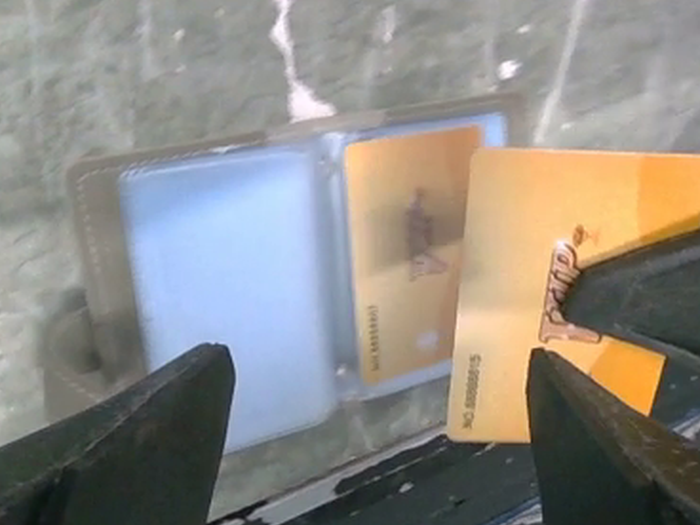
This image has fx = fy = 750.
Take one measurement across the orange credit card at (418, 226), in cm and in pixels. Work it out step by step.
True span ≈ 8.4 cm
Edges: (412, 136), (428, 365)
Span in pixels = √((428 - 412)² + (365 - 136)²) = 230 px
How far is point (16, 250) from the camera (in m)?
0.20
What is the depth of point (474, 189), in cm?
16.1
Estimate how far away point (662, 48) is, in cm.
30.9
